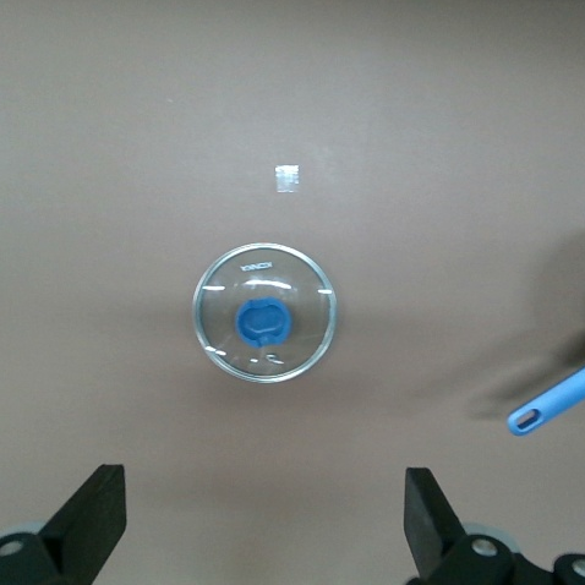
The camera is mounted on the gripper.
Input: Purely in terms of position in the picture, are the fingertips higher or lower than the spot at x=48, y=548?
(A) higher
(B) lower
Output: A
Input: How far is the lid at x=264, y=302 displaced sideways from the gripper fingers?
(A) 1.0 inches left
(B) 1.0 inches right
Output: A
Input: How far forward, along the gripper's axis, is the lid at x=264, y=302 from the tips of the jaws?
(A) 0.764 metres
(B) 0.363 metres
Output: B
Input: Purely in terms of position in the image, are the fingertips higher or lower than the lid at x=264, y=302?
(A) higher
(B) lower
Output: B
